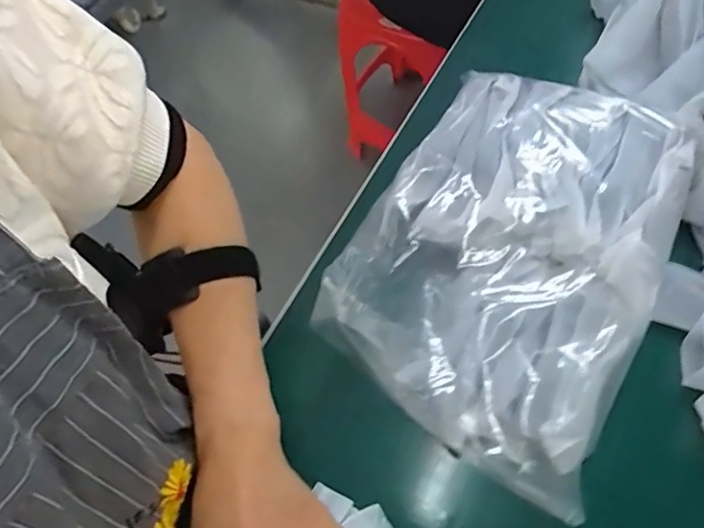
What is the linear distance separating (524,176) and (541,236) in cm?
4.4

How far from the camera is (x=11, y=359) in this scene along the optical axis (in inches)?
8.56

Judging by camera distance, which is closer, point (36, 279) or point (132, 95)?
point (36, 279)

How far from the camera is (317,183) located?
7.465 ft

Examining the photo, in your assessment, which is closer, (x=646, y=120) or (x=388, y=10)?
(x=646, y=120)

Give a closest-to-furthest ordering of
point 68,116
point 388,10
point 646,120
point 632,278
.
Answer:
point 68,116 → point 632,278 → point 646,120 → point 388,10

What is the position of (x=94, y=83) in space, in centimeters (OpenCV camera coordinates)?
(-12.6, -9.0, 29.7)

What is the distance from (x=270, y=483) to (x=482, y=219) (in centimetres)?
21.6

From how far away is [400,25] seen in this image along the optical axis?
1.037 m

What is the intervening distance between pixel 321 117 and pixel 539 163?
1.764 metres

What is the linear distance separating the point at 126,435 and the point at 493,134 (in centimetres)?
30.0

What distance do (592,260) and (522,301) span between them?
0.210 feet

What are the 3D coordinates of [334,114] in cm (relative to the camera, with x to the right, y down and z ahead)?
(-4.7, -52.9, 197.4)

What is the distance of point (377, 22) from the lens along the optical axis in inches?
42.89

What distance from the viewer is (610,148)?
0.375 meters

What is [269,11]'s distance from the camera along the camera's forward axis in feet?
6.281

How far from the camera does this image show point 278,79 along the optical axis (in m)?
2.103

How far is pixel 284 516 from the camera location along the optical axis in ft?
1.022

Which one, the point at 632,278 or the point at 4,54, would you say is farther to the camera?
the point at 632,278

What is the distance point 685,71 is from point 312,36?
1538mm

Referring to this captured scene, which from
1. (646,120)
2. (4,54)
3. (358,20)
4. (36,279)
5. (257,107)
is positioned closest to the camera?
(36,279)

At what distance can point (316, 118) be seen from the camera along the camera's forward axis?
2.070m

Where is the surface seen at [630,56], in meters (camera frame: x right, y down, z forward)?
(0.239, -0.178, 0.441)
